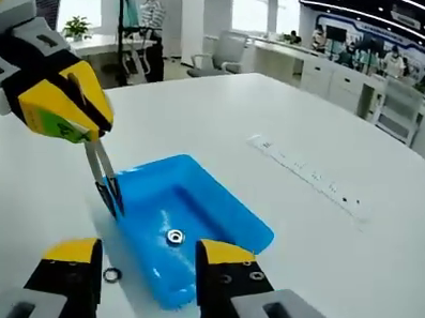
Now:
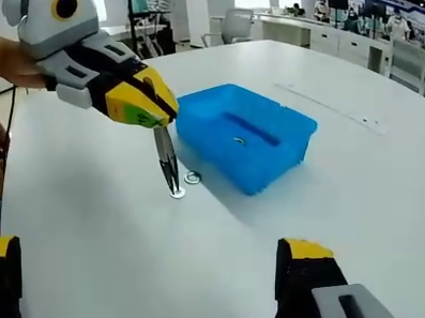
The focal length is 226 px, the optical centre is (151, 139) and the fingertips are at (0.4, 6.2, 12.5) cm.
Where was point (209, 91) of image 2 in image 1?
[159, 164]
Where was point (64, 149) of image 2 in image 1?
[9, 188]
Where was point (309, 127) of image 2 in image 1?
[265, 238]
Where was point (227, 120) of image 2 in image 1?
[174, 197]
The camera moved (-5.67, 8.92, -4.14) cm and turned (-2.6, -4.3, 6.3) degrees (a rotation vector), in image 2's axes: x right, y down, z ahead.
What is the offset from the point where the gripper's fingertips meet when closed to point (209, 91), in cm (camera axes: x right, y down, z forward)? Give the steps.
In image 1: (159, 164)
Lens distortion: small
Without the rotation = (159, 164) rotated by (2.6, 4.3, -6.3) degrees = (178, 152)
Disparity in y = 152 - 91 = 61 px
Pixels from centre = 152 - 139 = 13 px
Depth = (focal length * move down - pixels from centre * move ahead) / disparity = (226 * 8.92 - 13 * (-4.14)) / 61 = (2015.92 - (-53.82)) / 61 = 2069.74 / 61 = 33.9 cm
Right of the camera ~ 9.1 cm
Down from the camera ~ -7.4 cm
Offset = (right, down, depth) - fingertips = (9.1, -7.4, 33.9) - (0.4, 6.2, 12.5) = (8.7, -13.6, 21.4) cm
Would the fingertips close on that exact spot? no
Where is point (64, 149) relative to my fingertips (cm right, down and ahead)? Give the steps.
In image 1: (9, 188)
Lens distortion: too large to triangulate
Estimated depth ~ 33.6 cm
Right of the camera ~ -13.5 cm
Down from the camera ~ 1.6 cm
Offset = (right, down, depth) - fingertips = (-13.5, 1.6, 33.6) - (0.4, 6.2, 12.5) = (-13.9, -4.6, 21.1) cm
Would the fingertips close on that exact spot? no
